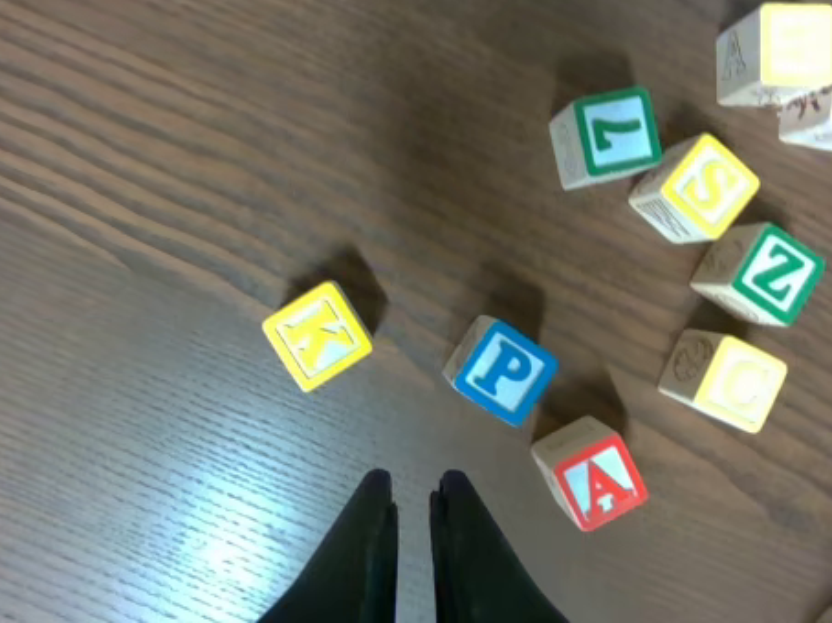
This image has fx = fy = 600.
the yellow block near <744, 376> breadth - 3 centimeters
the yellow cube near <317, 336> - width - 3 centimeters
depth to the yellow cube near <317, 336> - 22 centimeters
